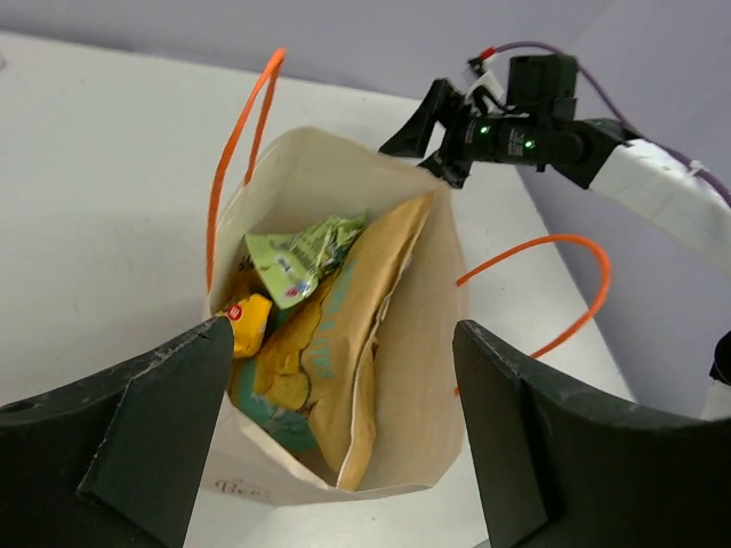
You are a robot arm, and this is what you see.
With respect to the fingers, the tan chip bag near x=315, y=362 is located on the left.
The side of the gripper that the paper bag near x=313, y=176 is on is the left.
